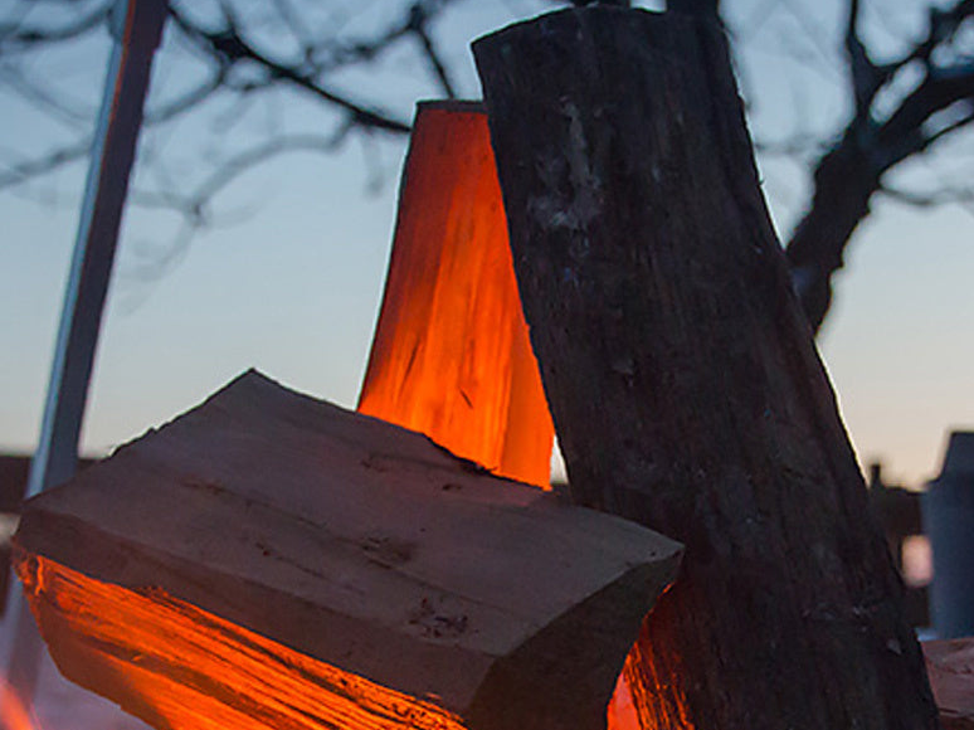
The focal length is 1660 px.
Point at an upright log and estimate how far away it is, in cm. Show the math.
Location: (458, 306)
Opposite edges: (432, 102), (477, 461)
Size in pixels = √((477 − 432)² + (461 − 102)²) = 362 px
True size ≈ 17.7 cm
Distance = focal length × true size ÷ size in pixels = 1660 × 17.7 ÷ 362 = 81.2 cm
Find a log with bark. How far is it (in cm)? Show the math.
Location: (347, 614)
Opposite edges: (30, 504), (604, 700)
Size in pixels = √((604 − 30)² + (700 − 504)²) = 607 px
True size ≈ 23.0 cm
Distance = focal length × true size ÷ size in pixels = 1660 × 23.0 ÷ 607 = 62.9 cm
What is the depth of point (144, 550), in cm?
64.3
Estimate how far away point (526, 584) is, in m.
0.593
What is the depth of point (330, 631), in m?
0.602
